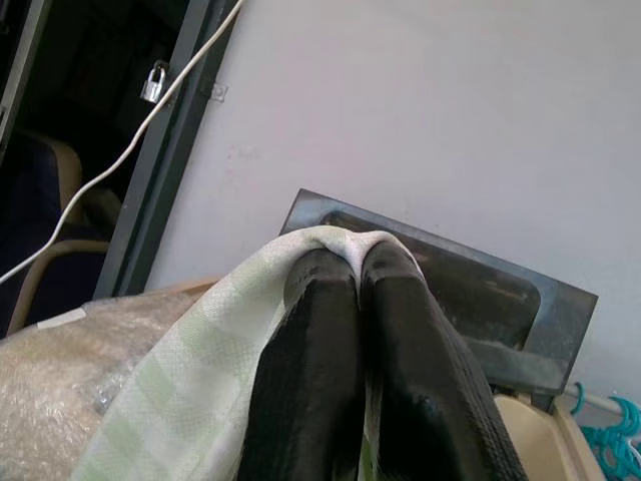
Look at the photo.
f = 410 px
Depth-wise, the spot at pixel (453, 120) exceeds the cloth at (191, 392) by 578 mm.
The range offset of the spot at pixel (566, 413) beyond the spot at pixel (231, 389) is 386 mm.
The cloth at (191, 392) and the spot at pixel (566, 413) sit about 531 mm from each other.
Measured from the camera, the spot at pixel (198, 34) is 766 mm away.
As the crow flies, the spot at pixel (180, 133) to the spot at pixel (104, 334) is 549 mm.
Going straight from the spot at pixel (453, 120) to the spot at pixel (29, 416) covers 655 mm.
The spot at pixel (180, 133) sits 784 mm from the camera.
